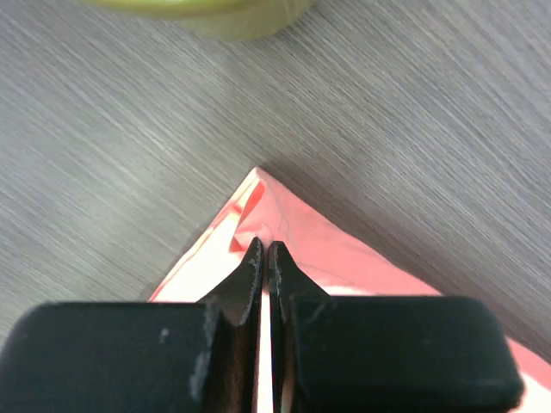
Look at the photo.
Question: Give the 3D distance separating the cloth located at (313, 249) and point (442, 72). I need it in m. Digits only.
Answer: 0.154

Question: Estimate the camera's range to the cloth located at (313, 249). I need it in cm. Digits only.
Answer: 23.5

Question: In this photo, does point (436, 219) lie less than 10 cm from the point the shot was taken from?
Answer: No.

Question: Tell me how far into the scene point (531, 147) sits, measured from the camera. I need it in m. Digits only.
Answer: 0.248

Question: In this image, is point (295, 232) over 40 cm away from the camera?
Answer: No.

